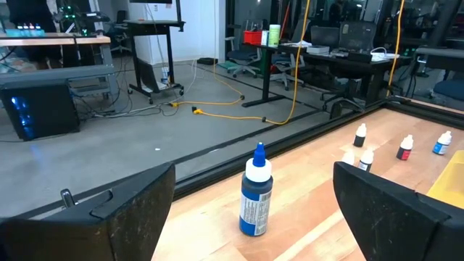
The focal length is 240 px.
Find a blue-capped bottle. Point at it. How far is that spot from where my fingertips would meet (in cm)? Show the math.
Where the fingertips would meet: at (255, 174), depth ≈ 11.0 cm
Blue-capped bottle: at (257, 178), depth ≈ 24.4 cm
Ahead = object depth - fingertip depth = 24.4 - 11.0 = 13.4 cm
Right of the fingertips ≈ 1.4 cm
Down from the fingertips ≈ 2.8 cm
Distance = √(ahead² + right² + down²) = √(13.4² + 1.4² + 2.8²) = 13.8 cm
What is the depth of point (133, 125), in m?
2.38
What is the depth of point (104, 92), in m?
2.61
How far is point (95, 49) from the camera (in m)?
2.44
